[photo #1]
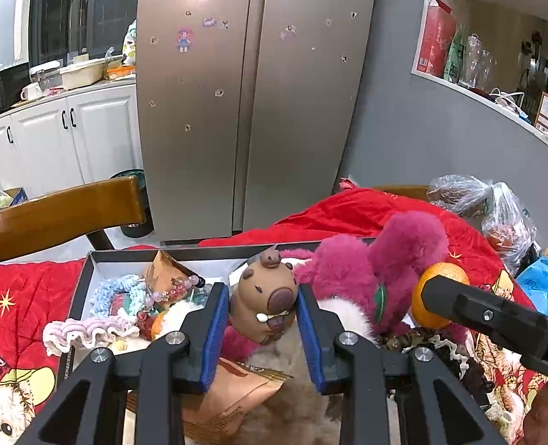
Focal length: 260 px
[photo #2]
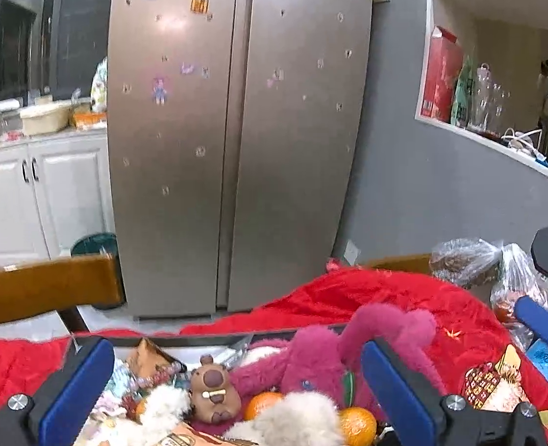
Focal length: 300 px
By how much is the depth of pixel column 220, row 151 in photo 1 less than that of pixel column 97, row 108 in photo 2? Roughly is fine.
219 mm

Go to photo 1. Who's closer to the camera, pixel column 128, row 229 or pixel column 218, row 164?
pixel column 218, row 164

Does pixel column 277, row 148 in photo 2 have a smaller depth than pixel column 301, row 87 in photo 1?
no

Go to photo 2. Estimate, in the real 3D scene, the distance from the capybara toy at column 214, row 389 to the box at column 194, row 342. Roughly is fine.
80 mm

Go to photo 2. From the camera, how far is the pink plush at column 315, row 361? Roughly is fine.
183 mm

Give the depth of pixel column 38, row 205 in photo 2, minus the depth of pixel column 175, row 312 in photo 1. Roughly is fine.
1025 mm

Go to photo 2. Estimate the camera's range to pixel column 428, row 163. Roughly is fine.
870 mm

